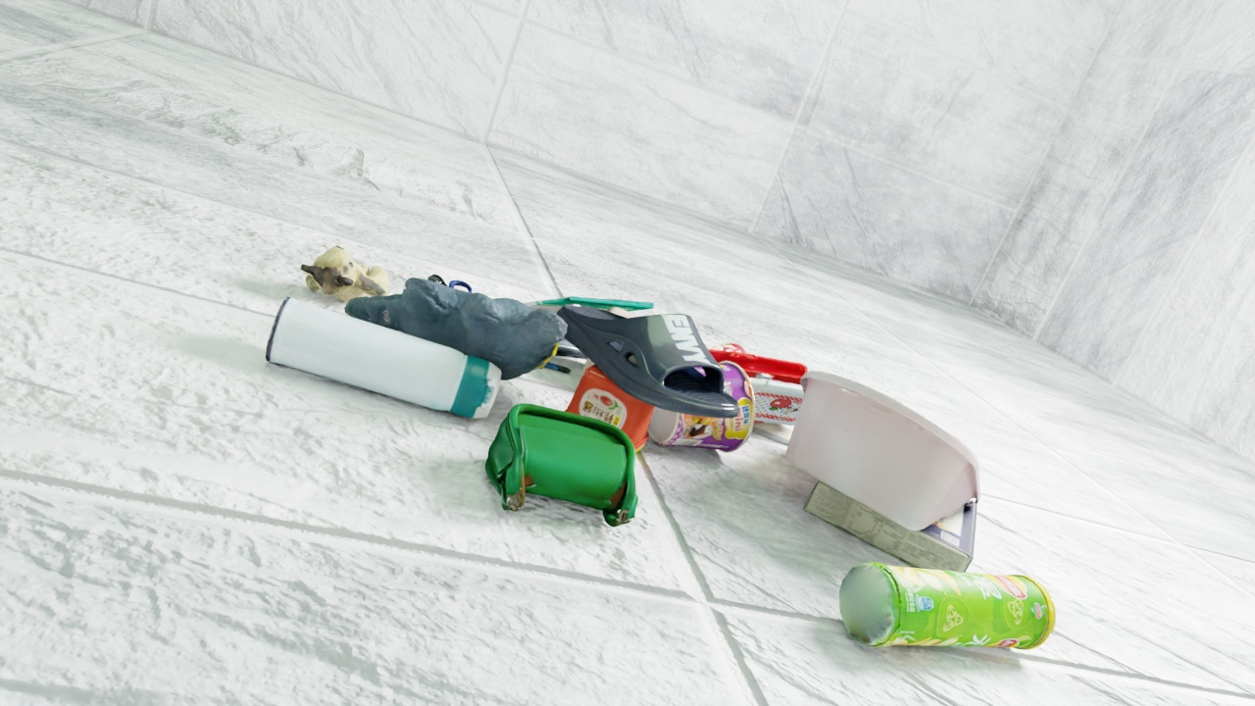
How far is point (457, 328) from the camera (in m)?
0.942
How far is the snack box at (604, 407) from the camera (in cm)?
98.7
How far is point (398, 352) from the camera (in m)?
0.866
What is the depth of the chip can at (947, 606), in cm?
82.5
